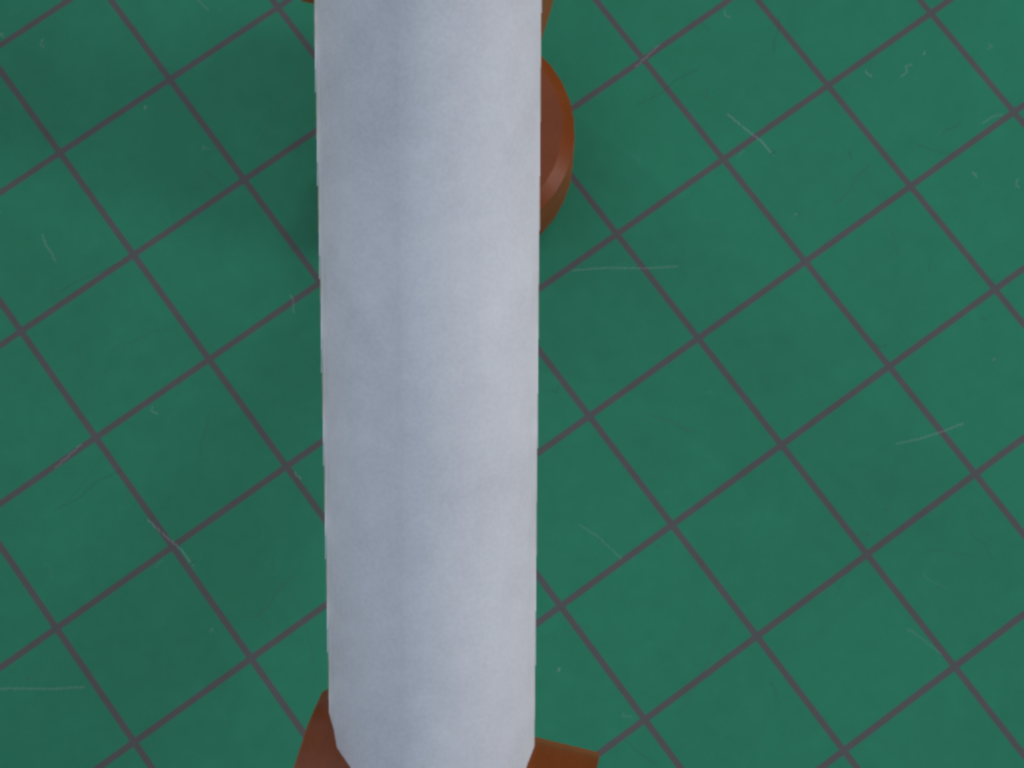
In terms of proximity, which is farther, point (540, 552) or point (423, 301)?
point (540, 552)

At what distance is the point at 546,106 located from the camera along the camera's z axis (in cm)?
75.9

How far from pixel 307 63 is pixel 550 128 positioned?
0.100m

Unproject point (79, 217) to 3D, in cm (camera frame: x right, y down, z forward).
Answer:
(-15.1, -5.8, 78.8)

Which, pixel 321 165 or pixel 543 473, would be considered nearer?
pixel 321 165

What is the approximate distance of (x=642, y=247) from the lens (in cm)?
78.4

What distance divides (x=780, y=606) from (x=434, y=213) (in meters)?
0.337

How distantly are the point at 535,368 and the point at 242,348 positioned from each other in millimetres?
309

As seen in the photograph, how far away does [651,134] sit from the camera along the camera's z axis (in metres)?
0.794

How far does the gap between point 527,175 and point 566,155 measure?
29.9 centimetres

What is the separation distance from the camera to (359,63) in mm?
446

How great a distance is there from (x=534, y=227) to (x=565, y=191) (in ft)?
1.013

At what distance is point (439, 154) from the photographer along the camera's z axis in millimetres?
448

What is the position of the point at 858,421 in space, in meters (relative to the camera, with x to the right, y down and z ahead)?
(0.118, 0.013, 0.768)

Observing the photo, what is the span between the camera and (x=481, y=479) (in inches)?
18.57

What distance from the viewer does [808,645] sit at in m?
0.749

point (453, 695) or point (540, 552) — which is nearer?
point (453, 695)

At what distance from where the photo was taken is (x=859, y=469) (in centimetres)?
76.4

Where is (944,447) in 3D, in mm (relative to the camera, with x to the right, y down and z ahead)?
(147, 22, 765)

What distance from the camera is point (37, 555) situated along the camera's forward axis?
75.8cm

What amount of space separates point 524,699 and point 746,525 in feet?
0.896
